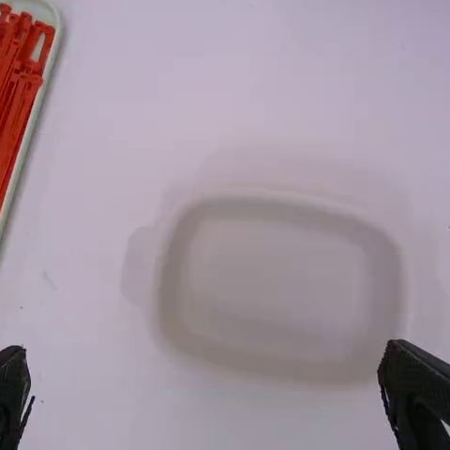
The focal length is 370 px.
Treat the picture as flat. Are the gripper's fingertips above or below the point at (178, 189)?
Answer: below
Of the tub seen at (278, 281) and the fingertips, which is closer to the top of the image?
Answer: the tub seen at (278, 281)
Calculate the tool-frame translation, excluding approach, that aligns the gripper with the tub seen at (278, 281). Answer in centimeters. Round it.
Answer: right: 6, then down: 10
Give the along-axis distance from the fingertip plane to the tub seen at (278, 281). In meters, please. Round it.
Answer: 0.19
